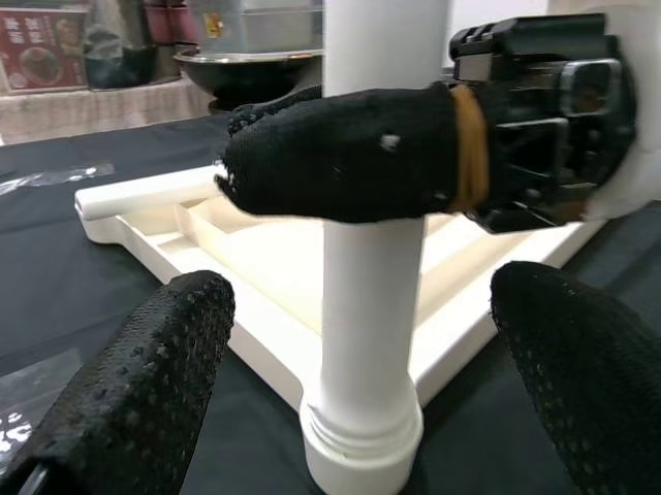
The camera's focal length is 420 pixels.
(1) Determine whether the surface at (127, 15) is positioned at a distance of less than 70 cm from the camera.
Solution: No
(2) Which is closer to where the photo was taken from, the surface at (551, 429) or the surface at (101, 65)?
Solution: The surface at (551, 429)
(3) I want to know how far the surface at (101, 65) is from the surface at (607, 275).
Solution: 113.2 cm
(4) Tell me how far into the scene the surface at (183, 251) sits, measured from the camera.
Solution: 36.3 cm
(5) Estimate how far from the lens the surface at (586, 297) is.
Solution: 7.6 cm
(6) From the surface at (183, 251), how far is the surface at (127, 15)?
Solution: 95.7 cm
